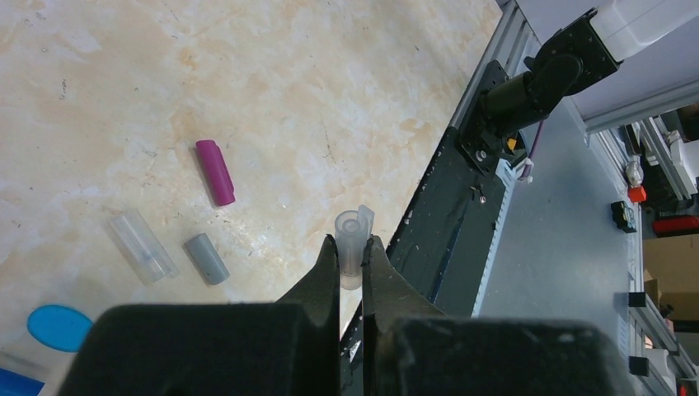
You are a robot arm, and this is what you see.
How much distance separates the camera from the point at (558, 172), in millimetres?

576 millimeters

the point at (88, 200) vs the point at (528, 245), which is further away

the point at (528, 245)

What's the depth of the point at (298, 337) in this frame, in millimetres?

42 millimeters

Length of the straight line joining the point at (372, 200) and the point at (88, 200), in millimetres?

200 millimeters

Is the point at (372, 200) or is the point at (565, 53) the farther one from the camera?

the point at (565, 53)

